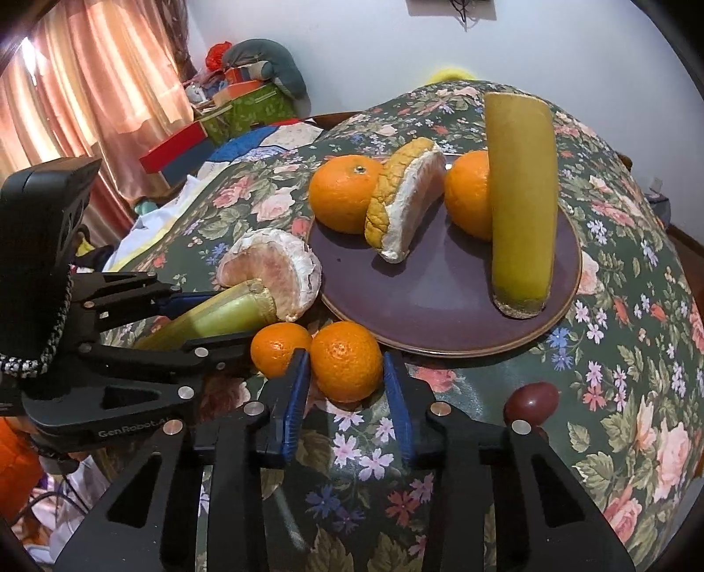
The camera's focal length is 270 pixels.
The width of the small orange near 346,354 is 1 inch.
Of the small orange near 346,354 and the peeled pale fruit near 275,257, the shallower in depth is the small orange.
